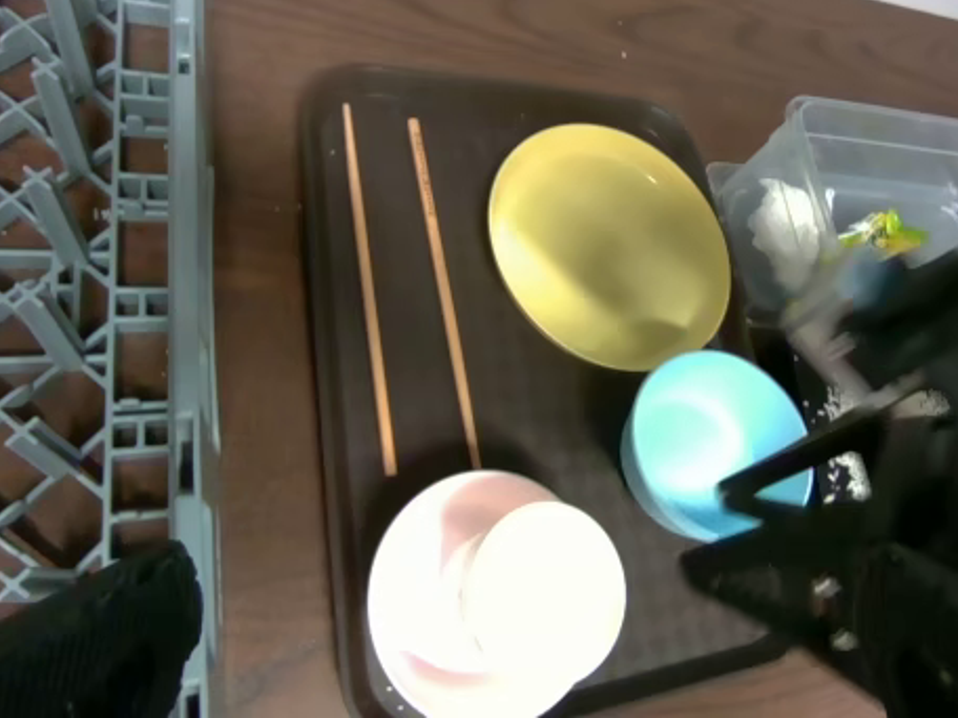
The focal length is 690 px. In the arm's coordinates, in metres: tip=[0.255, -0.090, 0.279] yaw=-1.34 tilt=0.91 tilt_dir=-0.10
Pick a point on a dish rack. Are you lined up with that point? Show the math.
Dish rack: pixel (9, 336)
Spot straight below the gripper: (301, 606)
Offset right in the image ≈ -0.150 m
Offset up in the image ≈ 0.117 m
Image right, in the arm's axes = (cos(yaw), sin(yaw)) = (cos(-1.34), sin(-1.34)) = (0.229, -0.973)
Image up, in the arm's axes = (-sin(yaw), cos(yaw)) = (0.973, 0.229)
Move = offset right × image right + offset up × image up = -0.150 × (0.229, -0.973) + 0.117 × (0.973, 0.229) = (0.079, 0.173) m
Target = tip + move = (0.255, -0.090) + (0.079, 0.173) = (0.334, 0.083) m
Distance to move = √(0.079² + 0.173²) = 0.190 m
Lined up (within 0.02 m)? 0.190 ≥ 0.02, so no
